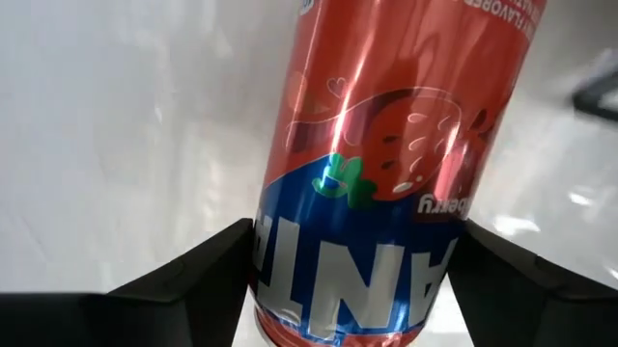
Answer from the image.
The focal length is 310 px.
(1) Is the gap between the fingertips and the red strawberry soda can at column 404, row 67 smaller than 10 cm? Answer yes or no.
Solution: Yes.
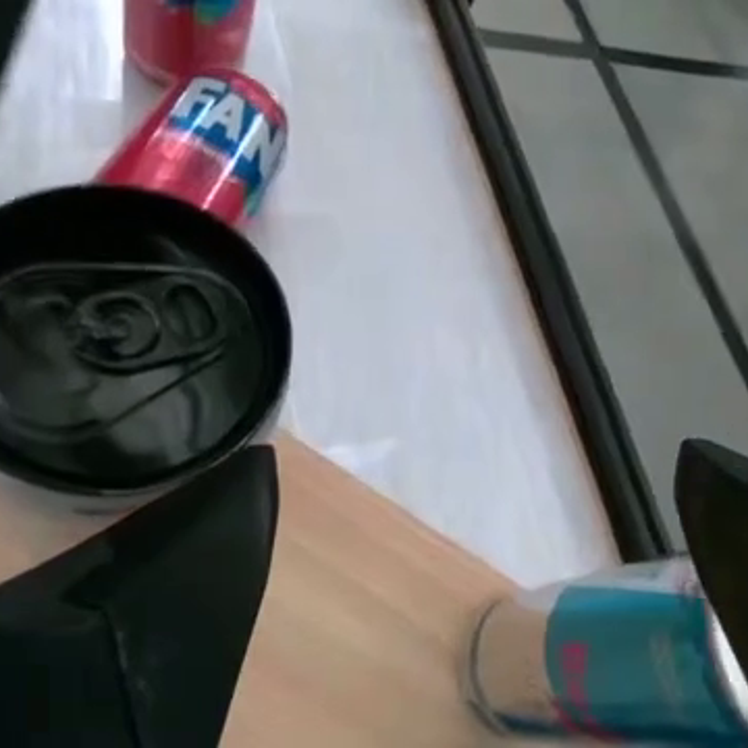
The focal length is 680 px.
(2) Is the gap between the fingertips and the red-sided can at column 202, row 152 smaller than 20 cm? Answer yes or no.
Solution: No.
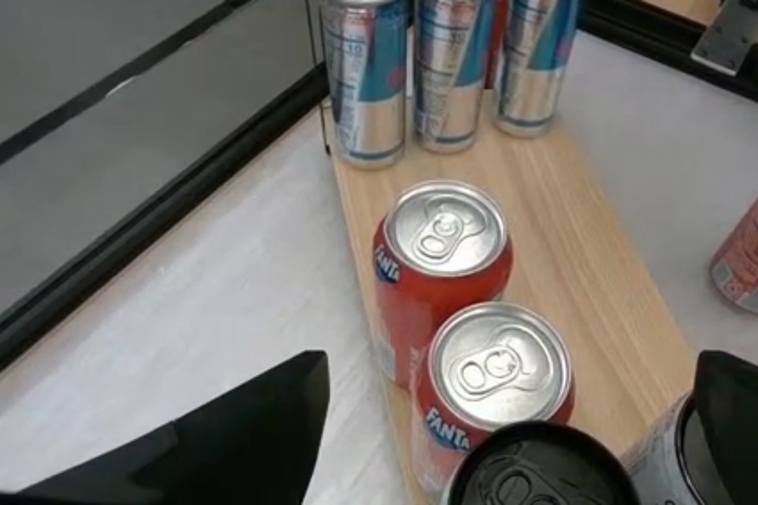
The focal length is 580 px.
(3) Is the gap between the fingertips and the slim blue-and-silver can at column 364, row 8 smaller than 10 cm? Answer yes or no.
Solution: No.
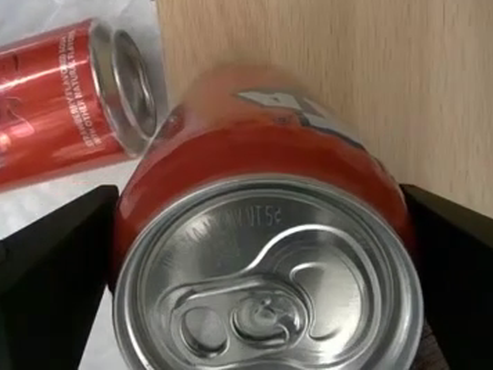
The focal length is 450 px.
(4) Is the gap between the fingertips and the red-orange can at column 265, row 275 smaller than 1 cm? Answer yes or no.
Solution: No.
